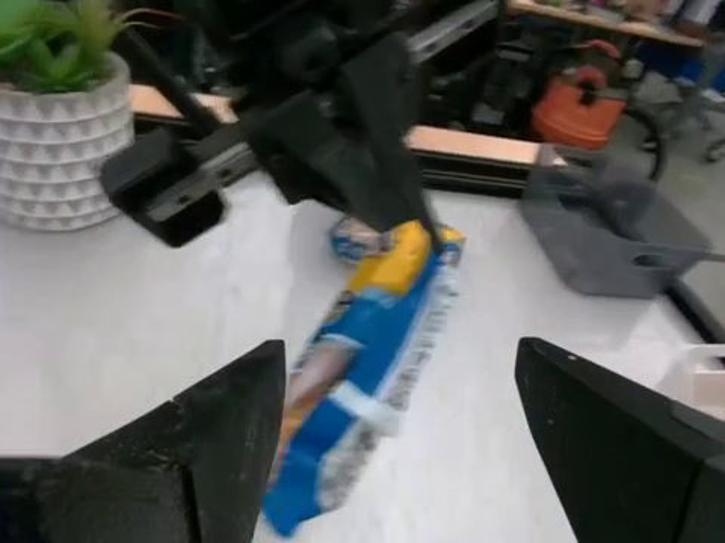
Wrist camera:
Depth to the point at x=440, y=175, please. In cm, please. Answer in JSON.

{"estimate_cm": 61.2}

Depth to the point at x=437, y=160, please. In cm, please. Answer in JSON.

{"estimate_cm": 64.0}

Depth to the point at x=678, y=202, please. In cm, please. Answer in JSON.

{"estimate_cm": 282.0}

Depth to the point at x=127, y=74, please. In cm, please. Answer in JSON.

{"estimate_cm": 39.6}

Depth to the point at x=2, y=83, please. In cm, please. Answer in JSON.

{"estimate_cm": 33.8}

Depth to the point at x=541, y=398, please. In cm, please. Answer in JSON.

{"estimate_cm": 9.4}

